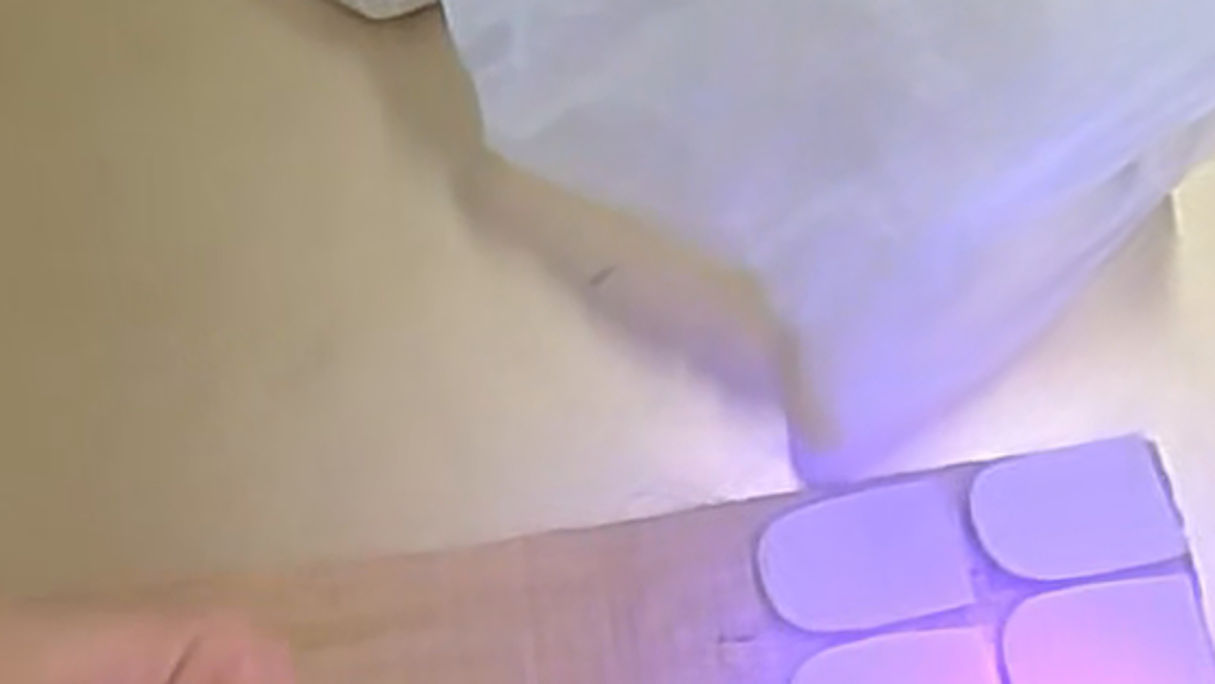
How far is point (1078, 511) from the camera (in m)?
0.364
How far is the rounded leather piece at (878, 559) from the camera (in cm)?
36.5
